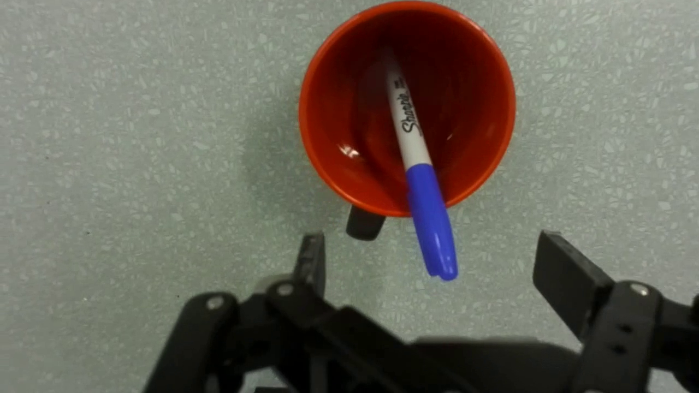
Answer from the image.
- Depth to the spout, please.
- Can't see any spout.
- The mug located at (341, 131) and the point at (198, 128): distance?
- Roughly 4.0 inches.
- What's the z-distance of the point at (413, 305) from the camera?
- Roughly 11.6 inches.
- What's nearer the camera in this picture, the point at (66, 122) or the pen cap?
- The pen cap.
